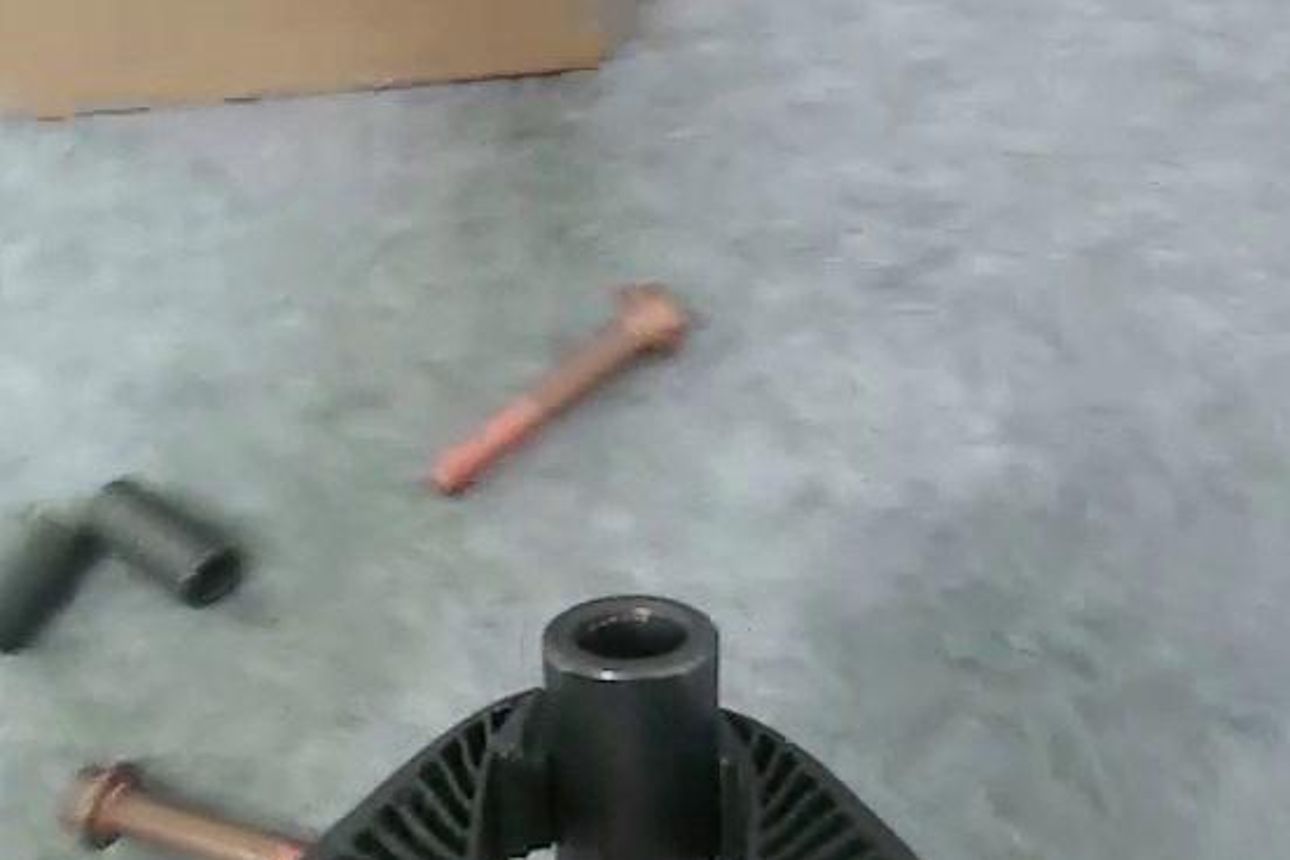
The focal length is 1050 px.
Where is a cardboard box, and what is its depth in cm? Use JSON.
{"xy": [43, 54], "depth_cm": 28.8}
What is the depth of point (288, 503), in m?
0.267
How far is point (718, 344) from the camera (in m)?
0.277
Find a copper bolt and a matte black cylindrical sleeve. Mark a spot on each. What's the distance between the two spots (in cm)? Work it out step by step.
Copper bolt: pixel (650, 323), depth: about 26.5 cm
Matte black cylindrical sleeve: pixel (629, 718), depth: about 11.4 cm
Difference across the image: about 7.6 cm
Depth difference = 26.5 - 11.4 = 15.1 cm
Straight-line distance = sqrt(difference across the image^2 + depth difference^2) = sqrt(7.6^2 + 15.1^2) = 16.9 cm
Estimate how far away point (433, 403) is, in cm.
27.4
